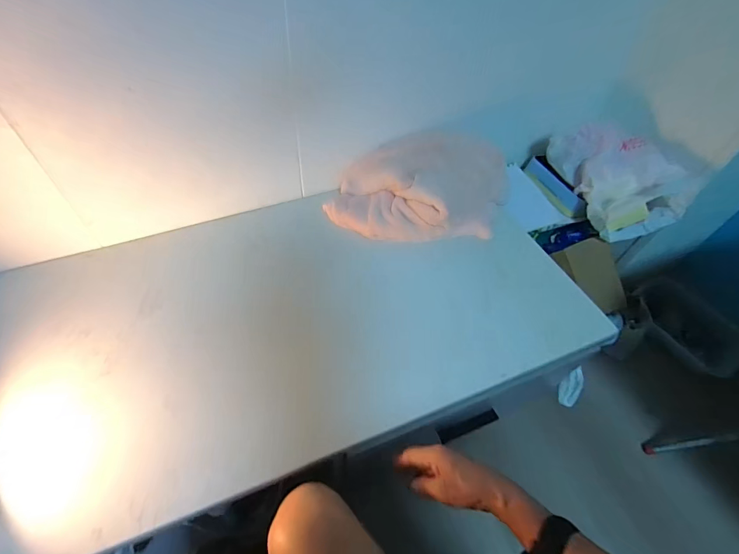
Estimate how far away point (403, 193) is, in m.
0.683
